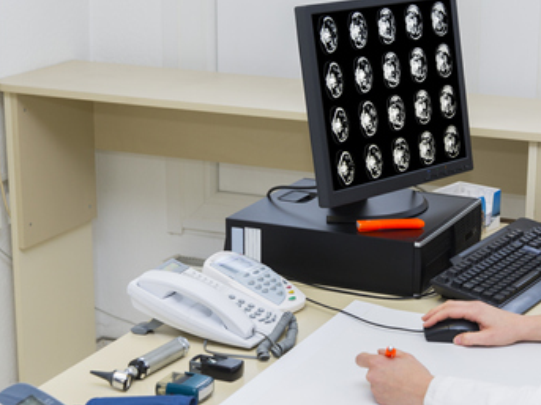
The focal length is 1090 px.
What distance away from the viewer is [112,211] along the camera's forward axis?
319 cm

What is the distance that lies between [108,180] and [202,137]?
1.33 ft

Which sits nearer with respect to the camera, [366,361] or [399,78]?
[366,361]

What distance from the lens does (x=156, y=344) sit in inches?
62.3

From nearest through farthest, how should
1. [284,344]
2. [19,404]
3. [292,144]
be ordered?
[19,404]
[284,344]
[292,144]

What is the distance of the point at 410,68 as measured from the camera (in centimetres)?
194

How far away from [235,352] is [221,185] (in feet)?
4.98

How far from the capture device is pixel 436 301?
1.76 meters

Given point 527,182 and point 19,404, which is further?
point 527,182

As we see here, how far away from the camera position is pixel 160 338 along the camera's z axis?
161 cm

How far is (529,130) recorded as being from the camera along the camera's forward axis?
7.33 feet

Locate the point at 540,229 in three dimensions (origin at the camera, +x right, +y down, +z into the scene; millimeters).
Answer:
(504, 49, 2015)

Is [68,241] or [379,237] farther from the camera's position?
[68,241]

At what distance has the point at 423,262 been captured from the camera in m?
1.77

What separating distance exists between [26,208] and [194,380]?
1471 millimetres

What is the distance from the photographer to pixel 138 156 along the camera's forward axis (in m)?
3.11

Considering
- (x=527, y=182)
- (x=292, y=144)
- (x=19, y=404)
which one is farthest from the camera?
(x=292, y=144)

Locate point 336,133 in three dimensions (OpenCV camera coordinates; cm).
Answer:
(11, -11, 180)

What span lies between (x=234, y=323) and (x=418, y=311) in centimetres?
33

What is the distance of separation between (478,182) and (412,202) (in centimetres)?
72

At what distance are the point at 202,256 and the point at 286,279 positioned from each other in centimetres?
124

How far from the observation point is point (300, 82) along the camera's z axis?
8.90ft

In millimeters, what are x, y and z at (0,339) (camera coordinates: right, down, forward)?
(-706, 362, 2914)
